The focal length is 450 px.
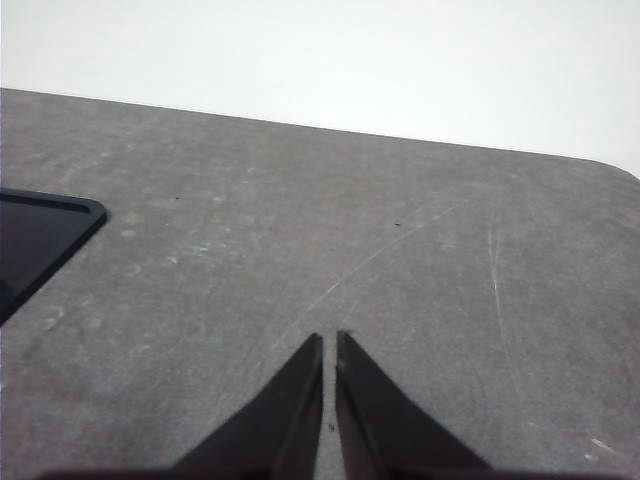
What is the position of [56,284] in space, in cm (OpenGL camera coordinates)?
(-19.6, -3.3, -32.8)

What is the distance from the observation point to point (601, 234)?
502 mm

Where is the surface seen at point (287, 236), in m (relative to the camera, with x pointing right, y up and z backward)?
(-0.039, 0.002, -0.422)

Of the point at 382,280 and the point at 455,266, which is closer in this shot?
the point at 382,280

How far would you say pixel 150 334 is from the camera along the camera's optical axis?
29.6cm

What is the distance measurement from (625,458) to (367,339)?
0.163 meters

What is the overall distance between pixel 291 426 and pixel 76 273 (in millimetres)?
320

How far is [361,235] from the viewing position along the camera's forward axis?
17.26 inches

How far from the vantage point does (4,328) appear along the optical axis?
28.6 centimetres

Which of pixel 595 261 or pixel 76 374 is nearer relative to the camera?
pixel 76 374

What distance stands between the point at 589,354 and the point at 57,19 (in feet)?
2.512

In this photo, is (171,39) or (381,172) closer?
(381,172)

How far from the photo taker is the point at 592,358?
32.6 centimetres

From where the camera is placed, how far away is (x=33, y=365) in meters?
0.264

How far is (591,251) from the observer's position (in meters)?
0.466

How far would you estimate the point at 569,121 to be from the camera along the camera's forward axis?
68.6 cm

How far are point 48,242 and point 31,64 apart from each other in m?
0.466
